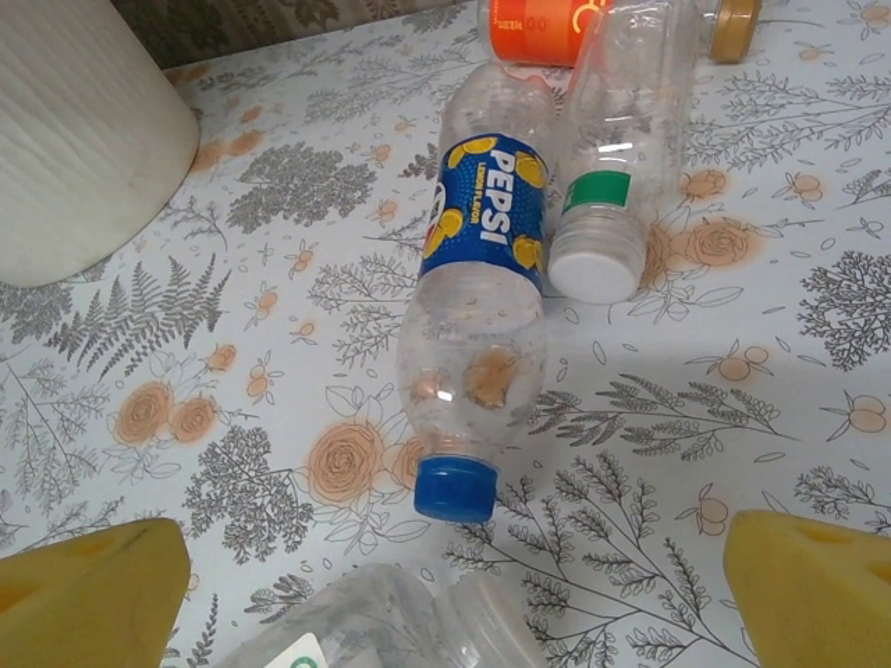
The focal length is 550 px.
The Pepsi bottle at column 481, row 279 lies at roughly 22cm from the camera.
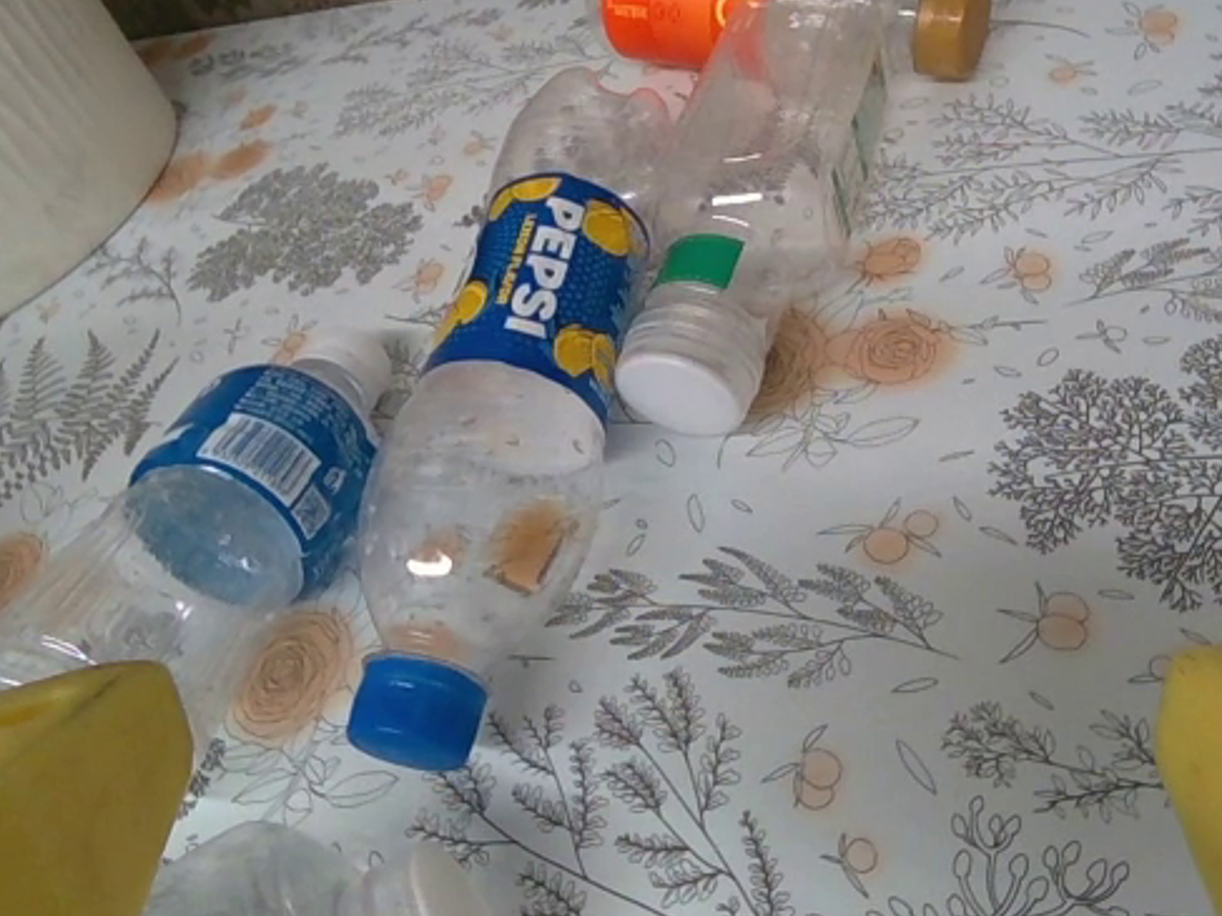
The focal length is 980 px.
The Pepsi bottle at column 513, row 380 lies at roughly 26cm from the camera.
